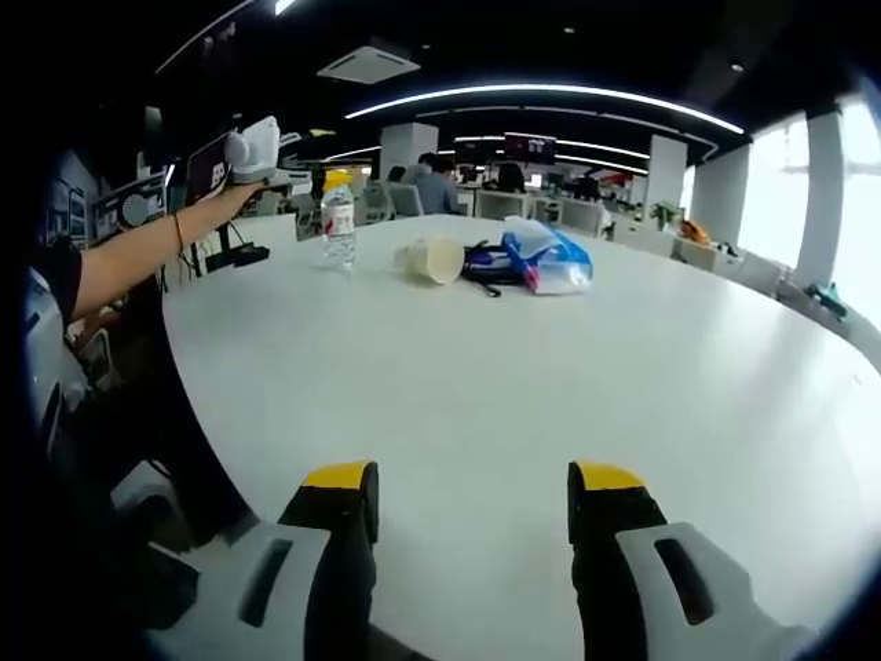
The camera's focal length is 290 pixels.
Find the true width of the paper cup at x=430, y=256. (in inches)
around 2.4 in
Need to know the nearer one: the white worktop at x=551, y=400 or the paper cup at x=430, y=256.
the white worktop
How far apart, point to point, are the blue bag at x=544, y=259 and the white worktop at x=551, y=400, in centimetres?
around 23.7 cm
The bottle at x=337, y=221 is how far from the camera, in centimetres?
around 44.4 cm
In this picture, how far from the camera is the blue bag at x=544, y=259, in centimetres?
around 38.8 cm
